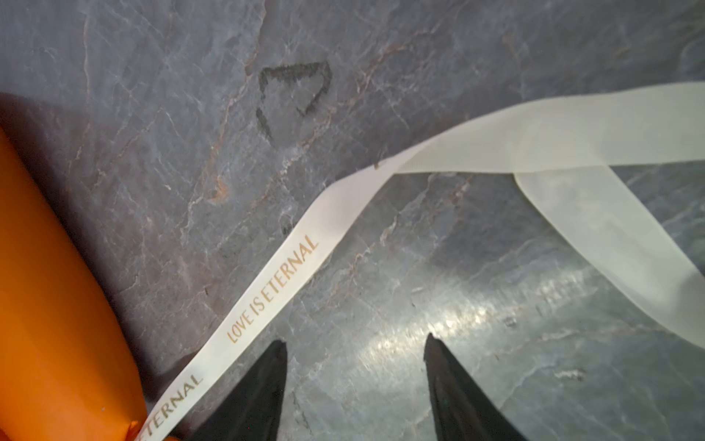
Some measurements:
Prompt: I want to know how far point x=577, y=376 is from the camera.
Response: 4.3 in.

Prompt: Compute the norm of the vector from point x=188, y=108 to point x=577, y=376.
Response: 9.5 in.

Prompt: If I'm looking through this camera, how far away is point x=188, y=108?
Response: 5.9 in.

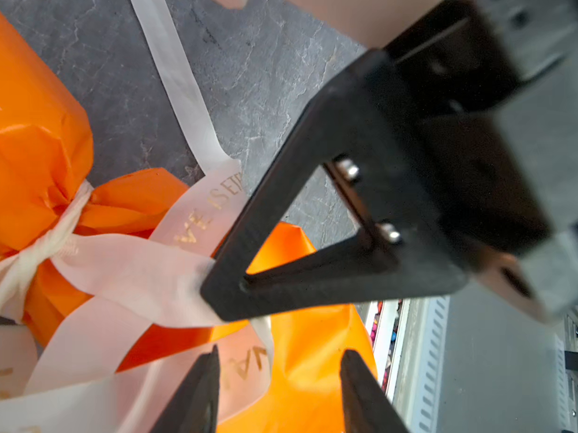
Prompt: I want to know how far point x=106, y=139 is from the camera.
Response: 7.3 in.

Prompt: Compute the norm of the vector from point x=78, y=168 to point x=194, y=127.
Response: 4.1 in.

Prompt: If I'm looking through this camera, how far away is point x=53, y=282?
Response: 4.5 in.

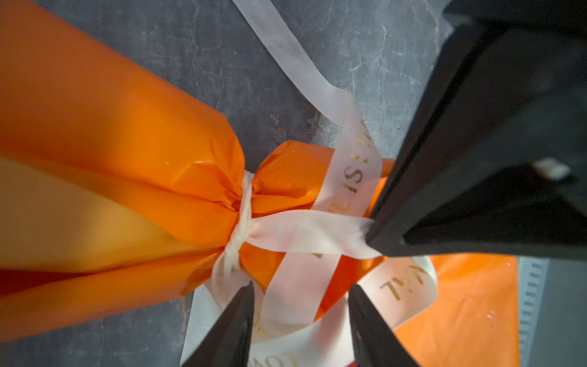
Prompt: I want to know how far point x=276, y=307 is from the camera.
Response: 4.0 in.

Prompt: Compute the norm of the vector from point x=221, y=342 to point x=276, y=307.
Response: 1.6 in.

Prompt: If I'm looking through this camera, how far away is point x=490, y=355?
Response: 4.6 in.

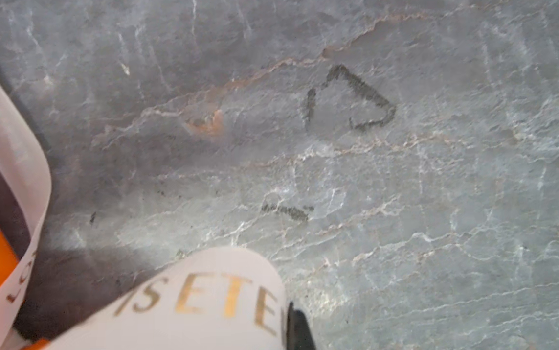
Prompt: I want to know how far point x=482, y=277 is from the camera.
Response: 7.9 in.

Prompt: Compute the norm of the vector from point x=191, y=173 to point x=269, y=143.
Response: 1.7 in.

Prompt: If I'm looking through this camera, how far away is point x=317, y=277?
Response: 7.6 in.

